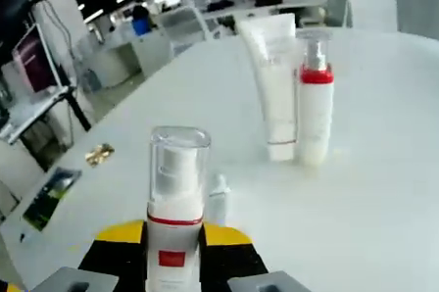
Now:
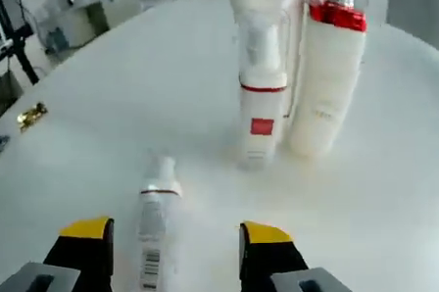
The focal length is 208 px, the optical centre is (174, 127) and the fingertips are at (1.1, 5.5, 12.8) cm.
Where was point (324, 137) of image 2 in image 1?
[318, 152]
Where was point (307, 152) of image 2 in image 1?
[308, 163]
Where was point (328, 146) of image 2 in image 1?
[322, 158]
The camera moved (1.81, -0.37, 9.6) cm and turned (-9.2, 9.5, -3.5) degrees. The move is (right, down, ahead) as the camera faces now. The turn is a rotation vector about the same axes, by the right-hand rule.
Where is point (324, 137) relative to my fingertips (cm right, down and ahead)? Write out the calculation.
In image 1: (318, 152)
Lens distortion: too large to triangulate
Depth ≈ 13.4 cm
Right of the camera ≈ 12.0 cm
Down from the camera ≈ 0.8 cm
From the fingertips = (right, down, depth) - fingertips = (12.0, 0.8, 13.4) - (1.1, 5.5, 12.8) = (10.9, -4.7, 0.6) cm
Would the fingertips close on that exact spot? no
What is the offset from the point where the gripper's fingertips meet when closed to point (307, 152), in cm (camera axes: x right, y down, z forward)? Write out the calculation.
In image 1: (308, 163)
Lens distortion: too large to triangulate
Depth ≈ 15.0 cm
Right of the camera ≈ 11.3 cm
Down from the camera ≈ 2.1 cm
From the fingertips = (right, down, depth) - fingertips = (11.3, 2.1, 15.0) - (1.1, 5.5, 12.8) = (10.2, -3.4, 2.2) cm
Would the fingertips close on that exact spot? no
